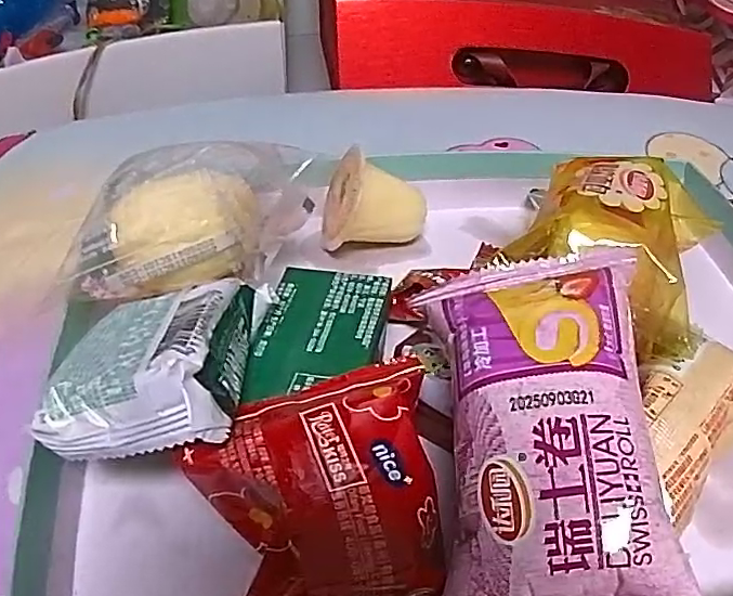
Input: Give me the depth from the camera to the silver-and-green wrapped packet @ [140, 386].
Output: approx. 161 mm
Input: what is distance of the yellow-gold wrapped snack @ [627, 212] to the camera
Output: approx. 197 mm
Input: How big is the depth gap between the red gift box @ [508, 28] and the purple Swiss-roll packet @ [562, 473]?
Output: approx. 369 mm
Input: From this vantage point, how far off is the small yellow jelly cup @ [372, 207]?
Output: approx. 278 mm
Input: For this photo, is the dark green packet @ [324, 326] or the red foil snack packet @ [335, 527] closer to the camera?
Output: the red foil snack packet
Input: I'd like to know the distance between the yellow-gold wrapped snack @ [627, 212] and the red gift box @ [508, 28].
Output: approx. 365 mm
